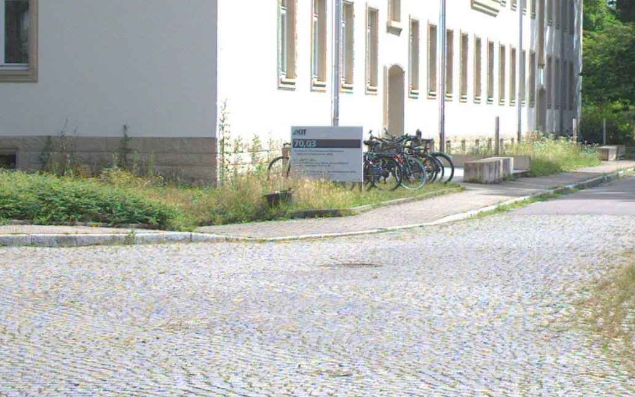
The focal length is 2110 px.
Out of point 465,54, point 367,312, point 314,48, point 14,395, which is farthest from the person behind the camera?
point 465,54

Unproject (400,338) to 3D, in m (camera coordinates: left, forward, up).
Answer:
(-0.57, 14.40, -0.95)

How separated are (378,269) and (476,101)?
145ft

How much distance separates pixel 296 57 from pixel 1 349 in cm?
2905

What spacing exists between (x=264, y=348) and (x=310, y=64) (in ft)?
99.0

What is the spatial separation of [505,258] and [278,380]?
11.1 metres

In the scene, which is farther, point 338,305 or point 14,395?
point 338,305

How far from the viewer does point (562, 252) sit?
23973 mm

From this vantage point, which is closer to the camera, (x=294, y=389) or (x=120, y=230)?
(x=294, y=389)

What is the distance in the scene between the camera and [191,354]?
1334 cm

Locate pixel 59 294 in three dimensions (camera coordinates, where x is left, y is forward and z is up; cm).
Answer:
(212, 1739, -78)

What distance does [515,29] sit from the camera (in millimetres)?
73305

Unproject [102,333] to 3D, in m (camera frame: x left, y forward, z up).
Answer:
(1.49, 14.65, -0.93)

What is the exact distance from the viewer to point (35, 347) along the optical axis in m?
13.8

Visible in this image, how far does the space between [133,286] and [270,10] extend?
22.3m

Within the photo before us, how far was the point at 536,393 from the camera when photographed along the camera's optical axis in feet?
38.3

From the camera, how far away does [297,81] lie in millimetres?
42553

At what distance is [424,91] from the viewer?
184 feet

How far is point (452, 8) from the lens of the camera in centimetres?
6037

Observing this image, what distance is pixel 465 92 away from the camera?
6279 cm

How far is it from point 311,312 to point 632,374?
13.3 feet

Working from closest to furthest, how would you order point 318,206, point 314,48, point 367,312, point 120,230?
point 367,312, point 120,230, point 318,206, point 314,48
